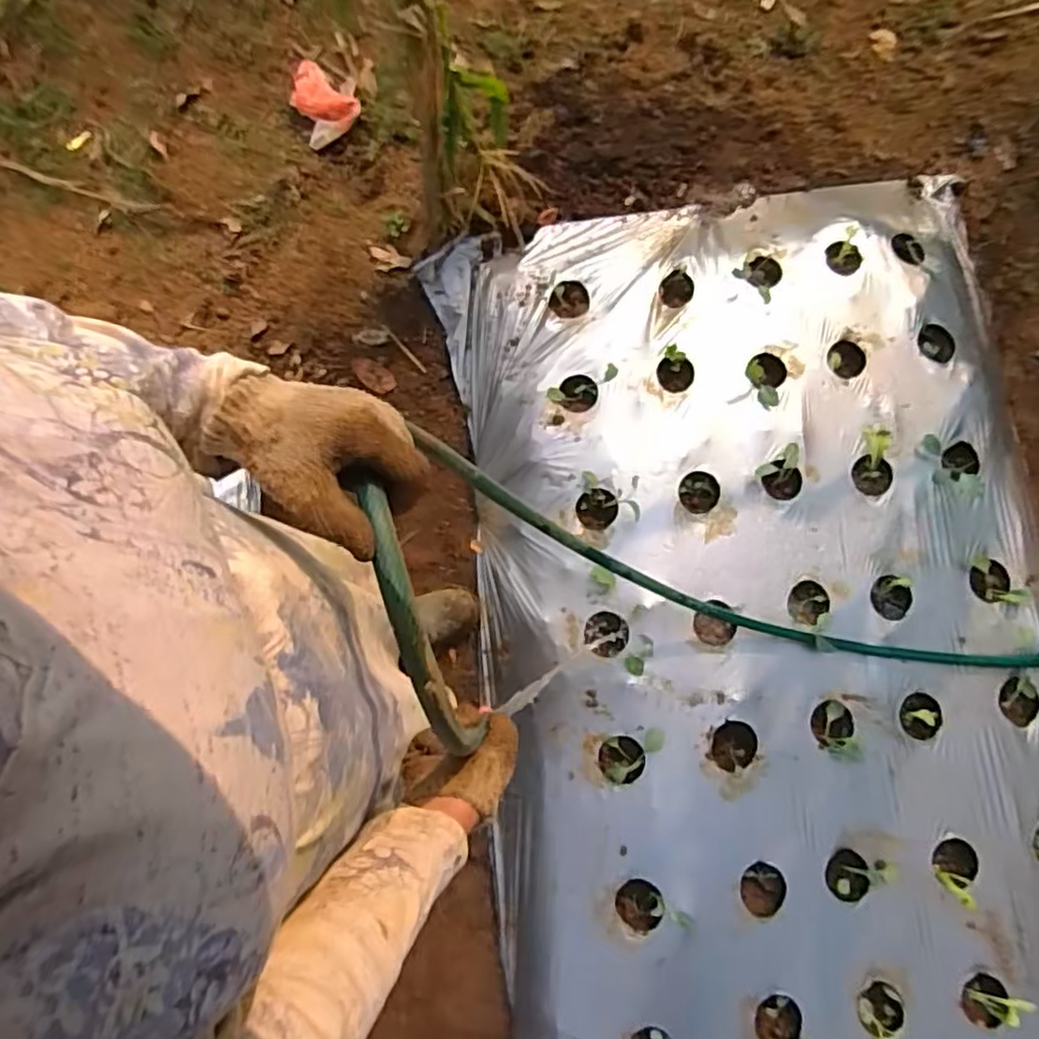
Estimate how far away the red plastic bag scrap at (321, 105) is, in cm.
145.3
